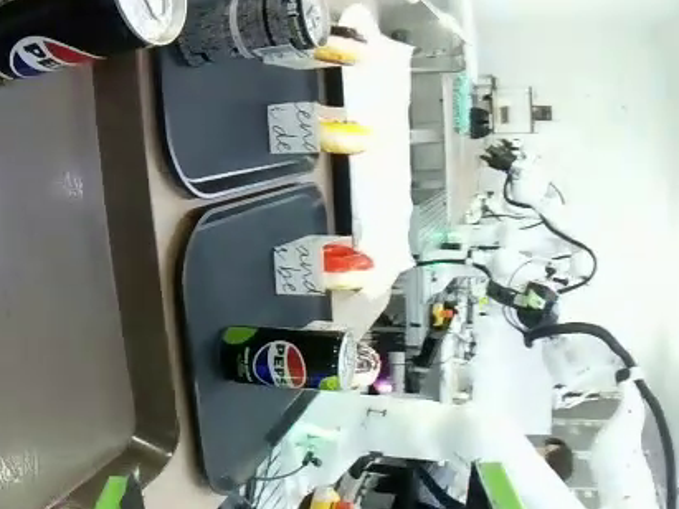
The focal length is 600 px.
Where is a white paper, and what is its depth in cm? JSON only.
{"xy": [293, 123], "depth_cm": 59.3}
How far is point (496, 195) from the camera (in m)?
2.838
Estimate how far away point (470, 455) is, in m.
0.985
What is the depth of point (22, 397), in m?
0.311
